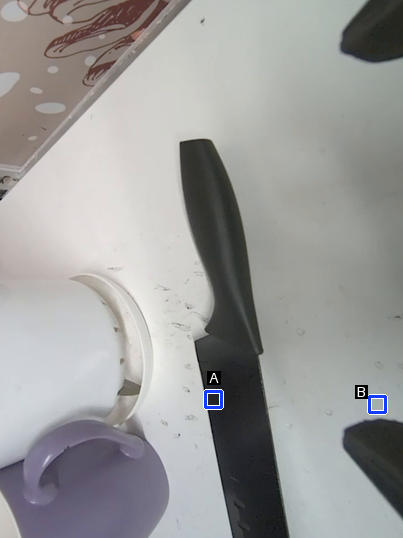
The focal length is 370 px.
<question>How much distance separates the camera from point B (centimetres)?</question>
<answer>18.7</answer>
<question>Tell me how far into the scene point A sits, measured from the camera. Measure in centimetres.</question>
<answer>23.8</answer>
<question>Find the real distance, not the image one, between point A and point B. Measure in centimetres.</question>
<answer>8.8</answer>
